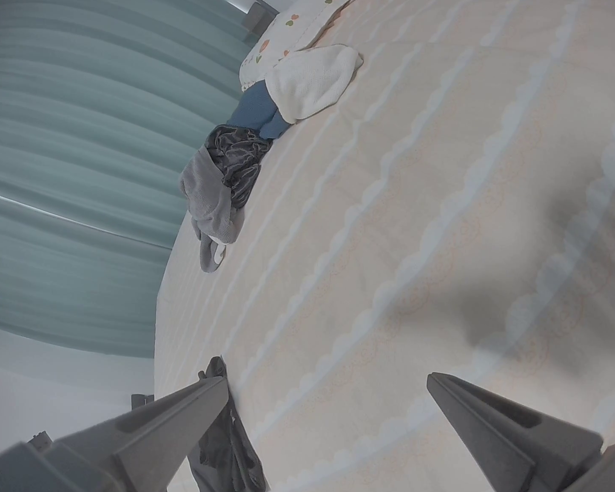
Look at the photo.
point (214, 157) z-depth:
456 mm
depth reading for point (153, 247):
1560 mm
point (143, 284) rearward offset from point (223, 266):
1237 mm
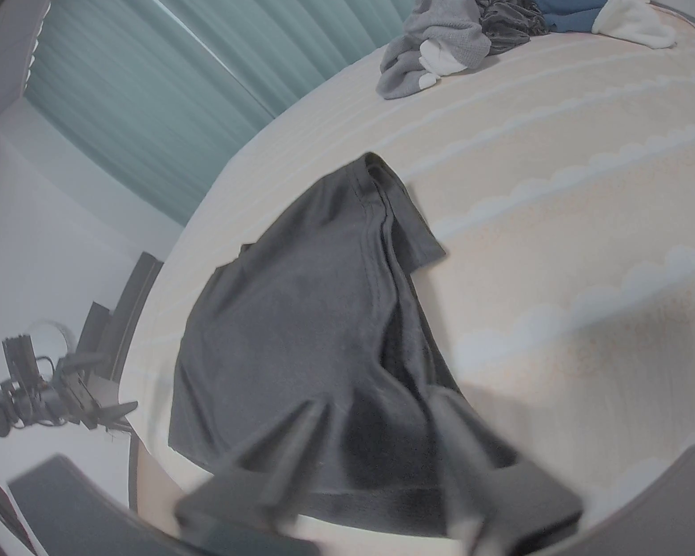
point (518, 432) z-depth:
64 mm
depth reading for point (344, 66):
1061 mm
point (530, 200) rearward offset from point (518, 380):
30 mm
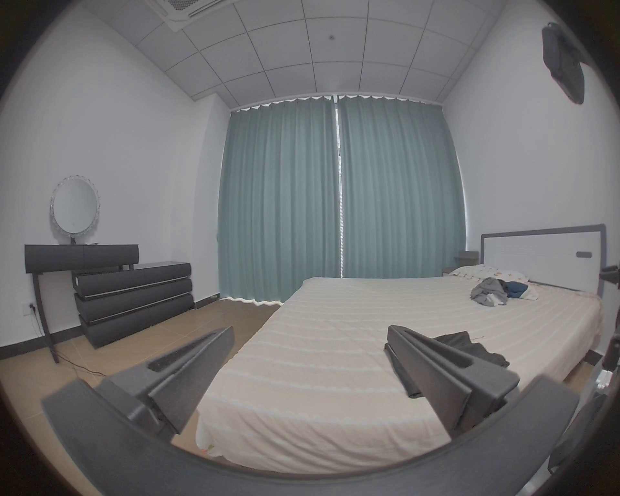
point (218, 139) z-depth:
1935 mm
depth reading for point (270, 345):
479 mm
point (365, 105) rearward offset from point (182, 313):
300 mm
